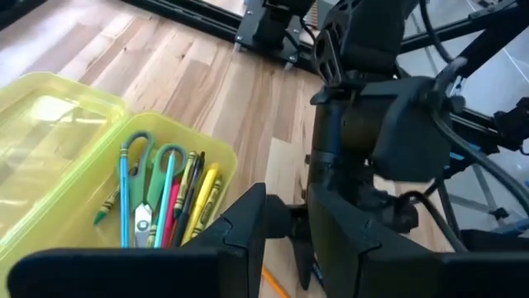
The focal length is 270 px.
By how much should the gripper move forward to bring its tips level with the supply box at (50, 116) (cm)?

21.5 cm

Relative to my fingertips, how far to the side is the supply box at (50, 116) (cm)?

27.1 cm to the left

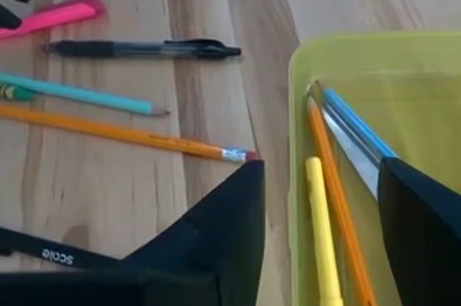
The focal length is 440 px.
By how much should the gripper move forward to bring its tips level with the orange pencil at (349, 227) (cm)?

10.2 cm

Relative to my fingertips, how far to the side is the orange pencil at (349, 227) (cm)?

2.8 cm to the right

